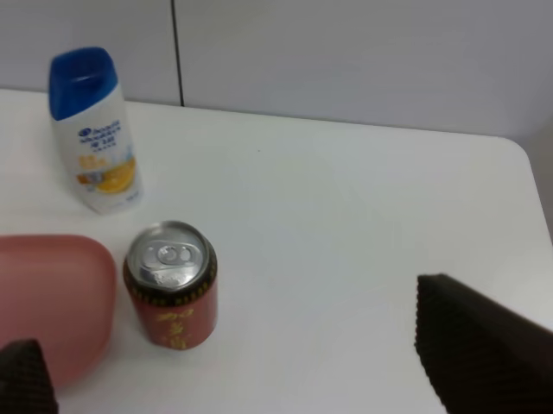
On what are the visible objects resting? A white tabletop
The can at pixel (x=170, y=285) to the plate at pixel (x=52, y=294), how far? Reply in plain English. The distance is about 0.166 m.
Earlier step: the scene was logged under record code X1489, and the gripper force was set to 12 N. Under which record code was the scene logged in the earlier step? X1489
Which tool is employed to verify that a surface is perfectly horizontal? A spirit level
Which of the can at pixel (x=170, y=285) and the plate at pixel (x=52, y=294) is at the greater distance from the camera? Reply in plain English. The plate is the more distant one.
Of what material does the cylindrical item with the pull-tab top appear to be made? Metal
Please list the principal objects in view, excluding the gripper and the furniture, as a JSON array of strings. ["blue-capped white bottle", "red and black drink can", "pinkish-red dish"]
